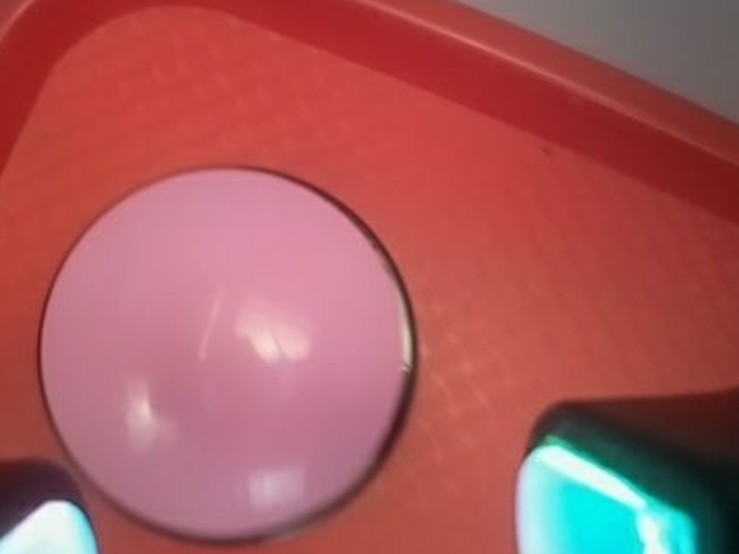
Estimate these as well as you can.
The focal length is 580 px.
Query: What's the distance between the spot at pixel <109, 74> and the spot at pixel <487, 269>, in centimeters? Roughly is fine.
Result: About 11 cm.
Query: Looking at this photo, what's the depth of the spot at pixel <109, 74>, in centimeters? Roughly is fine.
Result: About 14 cm.
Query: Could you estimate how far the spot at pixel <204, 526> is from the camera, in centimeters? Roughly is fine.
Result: About 10 cm.
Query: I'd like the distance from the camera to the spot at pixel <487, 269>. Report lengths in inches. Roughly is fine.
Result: About 6 in.
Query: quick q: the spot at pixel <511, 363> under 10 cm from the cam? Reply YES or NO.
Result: NO.
